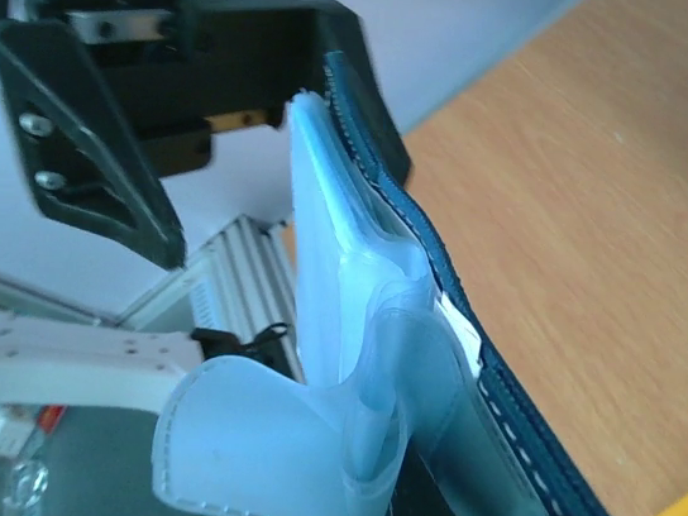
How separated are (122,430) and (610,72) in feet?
2.541

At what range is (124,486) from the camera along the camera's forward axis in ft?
2.143

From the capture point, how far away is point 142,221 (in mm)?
142

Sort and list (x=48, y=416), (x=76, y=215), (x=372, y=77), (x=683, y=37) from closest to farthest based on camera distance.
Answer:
(x=76, y=215), (x=372, y=77), (x=683, y=37), (x=48, y=416)

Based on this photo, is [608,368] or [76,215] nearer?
[76,215]

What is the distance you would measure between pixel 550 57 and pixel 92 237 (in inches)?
25.26

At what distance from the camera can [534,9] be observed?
2.234 feet

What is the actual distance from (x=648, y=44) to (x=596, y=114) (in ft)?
0.320

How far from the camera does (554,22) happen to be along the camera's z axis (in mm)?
619

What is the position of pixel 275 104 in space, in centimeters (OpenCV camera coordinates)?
(-3.1, -6.9, 22.7)

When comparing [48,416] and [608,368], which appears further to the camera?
[48,416]

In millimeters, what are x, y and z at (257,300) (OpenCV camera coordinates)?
(-117, 57, 676)

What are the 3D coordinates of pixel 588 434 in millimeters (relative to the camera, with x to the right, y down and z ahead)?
(205, 148, 405)

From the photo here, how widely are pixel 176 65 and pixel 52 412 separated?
784mm

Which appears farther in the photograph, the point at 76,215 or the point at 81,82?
the point at 76,215

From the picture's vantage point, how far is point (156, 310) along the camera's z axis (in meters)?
0.787

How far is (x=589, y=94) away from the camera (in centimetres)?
54.6

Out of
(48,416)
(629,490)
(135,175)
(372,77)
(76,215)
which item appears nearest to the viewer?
(135,175)

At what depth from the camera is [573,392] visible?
42.5 centimetres

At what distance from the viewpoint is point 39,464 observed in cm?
75.5

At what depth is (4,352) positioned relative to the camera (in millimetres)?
347

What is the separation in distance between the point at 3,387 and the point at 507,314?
1.395ft

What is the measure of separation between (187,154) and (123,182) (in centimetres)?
7.5
